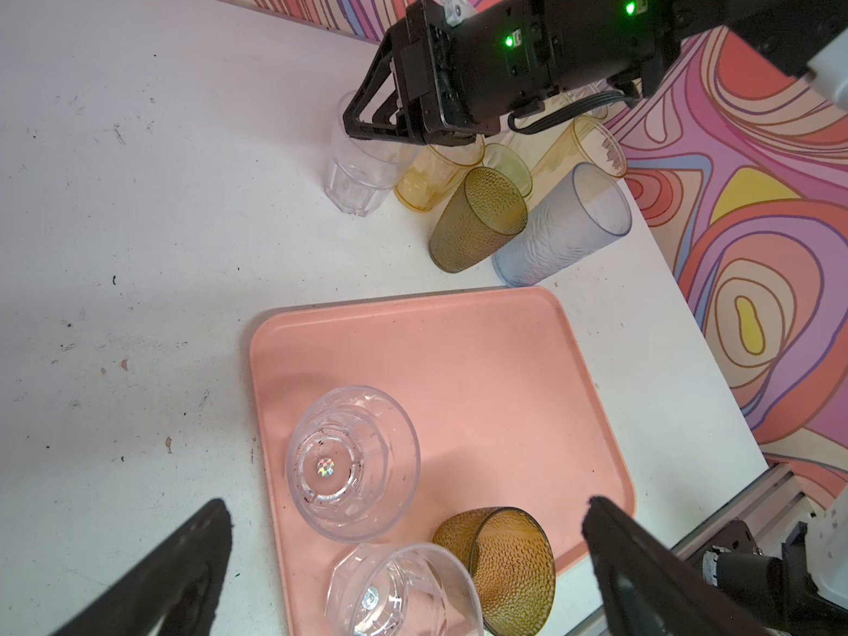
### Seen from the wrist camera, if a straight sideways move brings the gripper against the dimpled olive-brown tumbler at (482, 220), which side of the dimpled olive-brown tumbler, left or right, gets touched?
left

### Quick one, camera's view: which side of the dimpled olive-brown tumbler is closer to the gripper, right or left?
left

